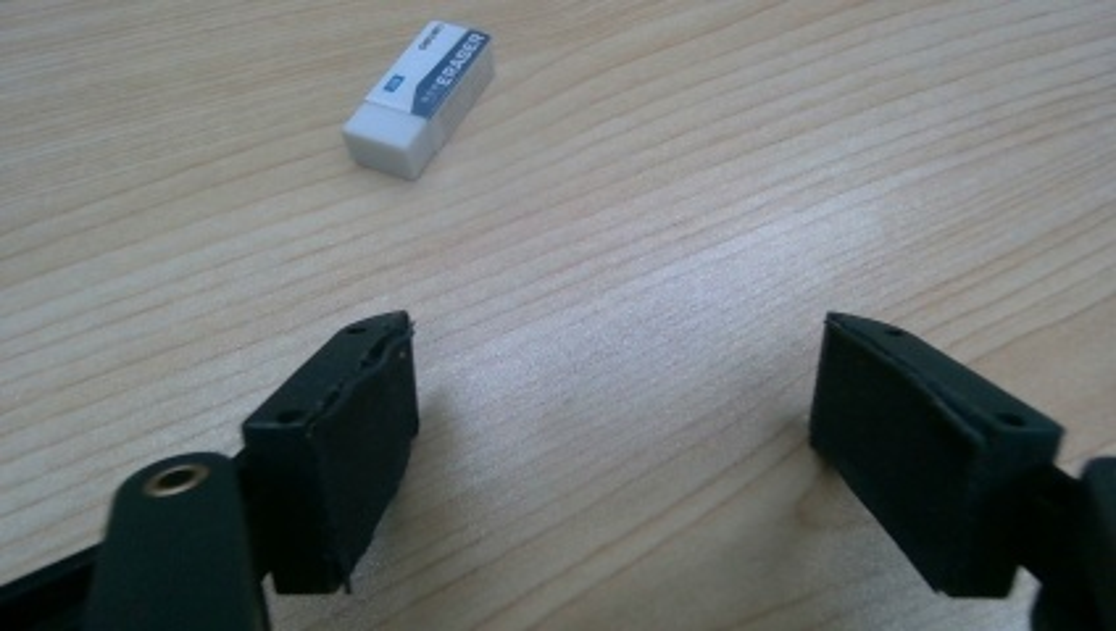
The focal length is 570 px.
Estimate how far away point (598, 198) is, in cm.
13.0
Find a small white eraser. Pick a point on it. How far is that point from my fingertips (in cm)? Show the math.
Where the fingertips would meet: at (606, 353), depth ≈ 11.4 cm
Small white eraser: at (411, 111), depth ≈ 12.7 cm
Forward = object depth - fingertip depth = 12.7 - 11.4 = 1.3 cm
Right of the fingertips ≈ -4.2 cm
Down from the fingertips ≈ -5.3 cm
Straight-line distance = sqrt(forward^2 + right^2 + down^2) = sqrt(1.3^2 + (-4.2)^2 + (-5.3)^2) = 6.9 cm
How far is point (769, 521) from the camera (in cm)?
9.6
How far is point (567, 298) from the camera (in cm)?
11.7
